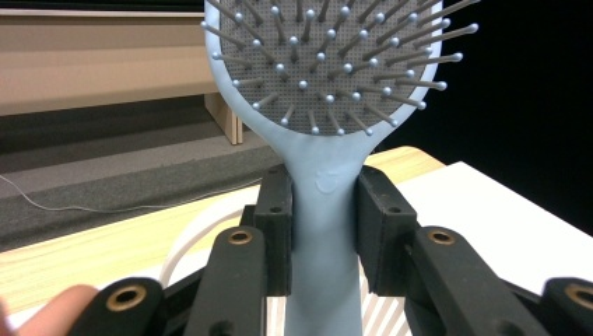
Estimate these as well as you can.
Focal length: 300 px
Is it the spot at pixel (495,119) or the spot at pixel (147,46) that's farther from the camera?
the spot at pixel (147,46)
hey which is further back, the spot at pixel (31,74) or the spot at pixel (175,167)
the spot at pixel (175,167)
Which has the lower depth value, the spot at pixel (428,219) or the spot at pixel (55,261)?
the spot at pixel (55,261)
I need the actual distance from the spot at pixel (151,128) to the spot at pixel (55,261), not the on-screen one. (Unit: cm) Roughly is fine.
around 173 cm
